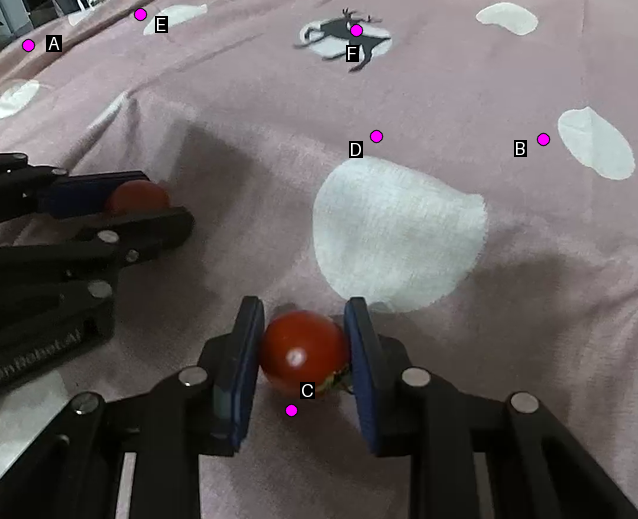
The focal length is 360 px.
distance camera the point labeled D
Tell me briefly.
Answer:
Close to 18.3 centimeters.
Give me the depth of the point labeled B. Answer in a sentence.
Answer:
The point labeled B sits about 18.3 centimeters away.
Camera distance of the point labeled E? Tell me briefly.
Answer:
Roughly 29.9 centimeters.
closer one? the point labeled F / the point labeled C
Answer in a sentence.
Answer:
I'd say the point labeled C.
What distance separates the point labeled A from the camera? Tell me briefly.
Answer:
Somewhere near 26.3 centimeters.
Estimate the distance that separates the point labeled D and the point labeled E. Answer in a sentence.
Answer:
They're about 33.0 centimeters apart.
